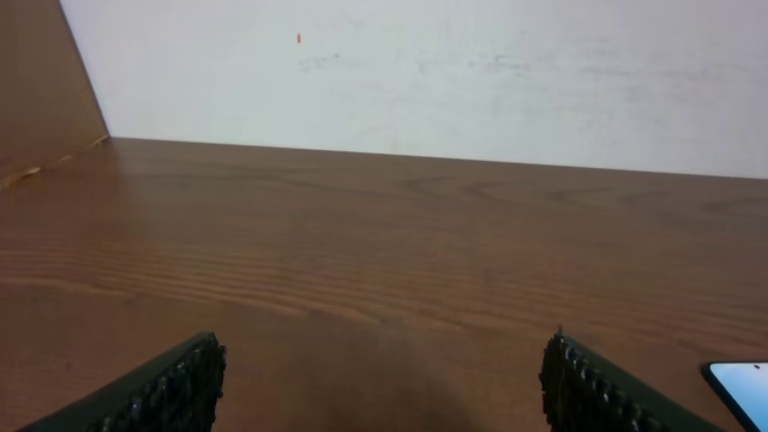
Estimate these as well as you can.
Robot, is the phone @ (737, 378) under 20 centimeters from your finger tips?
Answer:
No.
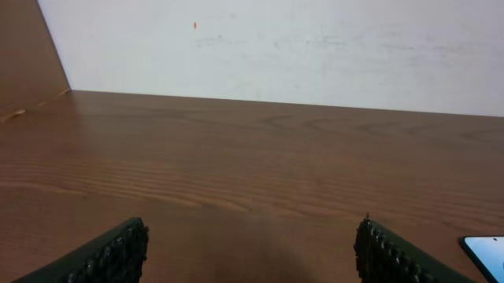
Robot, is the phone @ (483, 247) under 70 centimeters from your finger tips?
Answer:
Yes.
